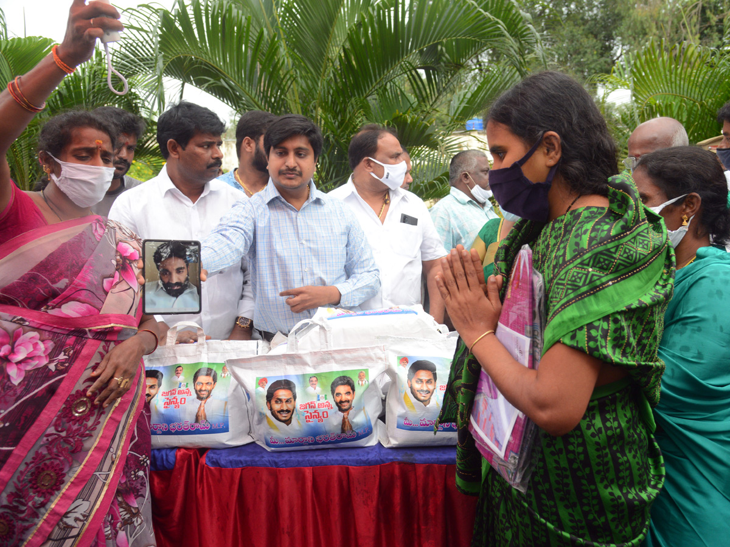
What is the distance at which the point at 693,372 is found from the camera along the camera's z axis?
1.61 m

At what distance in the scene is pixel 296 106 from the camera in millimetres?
5469

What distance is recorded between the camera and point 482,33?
209 inches

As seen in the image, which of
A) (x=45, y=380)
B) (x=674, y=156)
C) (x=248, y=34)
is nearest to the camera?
(x=45, y=380)

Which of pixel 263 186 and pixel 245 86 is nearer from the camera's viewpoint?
pixel 263 186

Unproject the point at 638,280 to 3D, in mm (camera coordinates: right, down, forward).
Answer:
(613, 16, 1184)

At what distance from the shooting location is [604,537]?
132 cm

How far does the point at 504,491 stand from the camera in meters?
1.52

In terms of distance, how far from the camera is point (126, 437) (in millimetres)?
1756

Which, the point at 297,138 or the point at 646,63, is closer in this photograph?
the point at 297,138

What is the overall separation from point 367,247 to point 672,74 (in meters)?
5.56

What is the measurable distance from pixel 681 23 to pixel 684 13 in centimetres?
154

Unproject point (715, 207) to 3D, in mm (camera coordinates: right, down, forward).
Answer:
(1222, -230, 1841)

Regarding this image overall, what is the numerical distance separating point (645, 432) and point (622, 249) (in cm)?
55

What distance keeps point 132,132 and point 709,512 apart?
374 cm

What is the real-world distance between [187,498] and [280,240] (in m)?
1.24

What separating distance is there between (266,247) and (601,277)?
182cm

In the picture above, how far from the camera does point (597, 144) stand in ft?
4.23

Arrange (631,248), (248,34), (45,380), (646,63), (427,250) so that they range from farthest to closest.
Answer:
(646,63)
(248,34)
(427,250)
(45,380)
(631,248)

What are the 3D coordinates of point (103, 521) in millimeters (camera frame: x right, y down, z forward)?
(-840, 797, 1698)

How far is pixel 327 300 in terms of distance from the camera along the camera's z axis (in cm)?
258

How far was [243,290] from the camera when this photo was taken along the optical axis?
2.96 meters

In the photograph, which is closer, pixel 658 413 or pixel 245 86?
pixel 658 413
